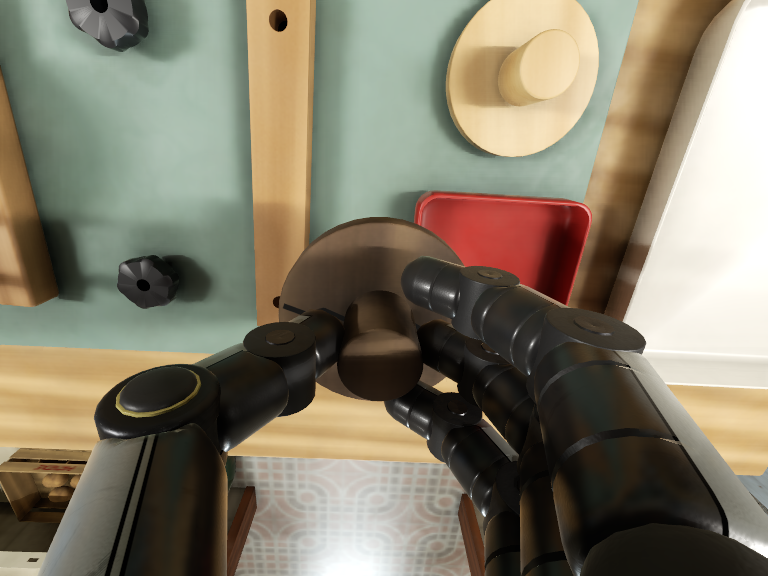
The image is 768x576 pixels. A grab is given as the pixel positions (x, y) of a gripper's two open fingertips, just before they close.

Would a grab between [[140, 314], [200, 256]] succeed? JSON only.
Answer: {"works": true}

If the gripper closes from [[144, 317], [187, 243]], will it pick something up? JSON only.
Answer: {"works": true}

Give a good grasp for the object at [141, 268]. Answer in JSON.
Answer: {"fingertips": [[129, 244], [184, 307]]}

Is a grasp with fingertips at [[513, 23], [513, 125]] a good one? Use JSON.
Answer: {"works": true}

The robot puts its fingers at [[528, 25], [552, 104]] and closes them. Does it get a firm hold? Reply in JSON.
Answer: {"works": true}

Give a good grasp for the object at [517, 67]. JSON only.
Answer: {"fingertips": [[517, 25], [536, 119]]}

